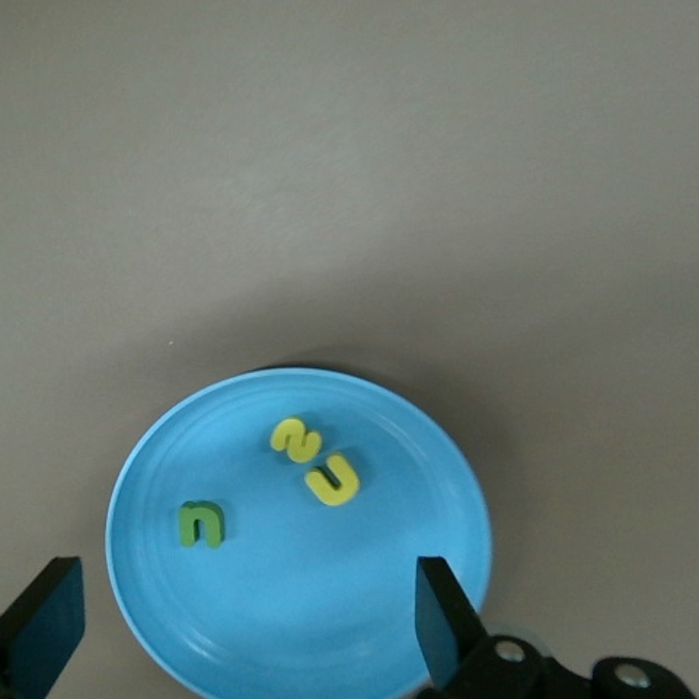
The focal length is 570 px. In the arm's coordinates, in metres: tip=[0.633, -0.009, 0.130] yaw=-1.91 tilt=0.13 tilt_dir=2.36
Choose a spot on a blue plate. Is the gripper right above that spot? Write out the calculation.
Blue plate: pixel (401, 597)
Spot straight below the gripper: (280, 426)
Gap right in the image ~ 0.063 m
Gap up in the image ~ -0.099 m
Image right, in the arm's axes = (cos(yaw), sin(yaw)) = (cos(-1.91), sin(-1.91)) = (-0.333, -0.943)
Image up, in the arm's axes = (-sin(yaw), cos(yaw)) = (0.943, -0.333)
Move = gap right * image right + gap up * image up = 0.063 * (-0.333, -0.943) + (-0.099) * (0.943, -0.333) = (-0.114, -0.026) m
New position = tip + move = (0.633, -0.009) + (-0.114, -0.026) = (0.519, -0.035) m
Length of the move = sqrt((-0.114)**2 + (-0.026)**2) = 0.117 m
Lined up (within 0.02 m)? 0.117 >= 0.02, so no
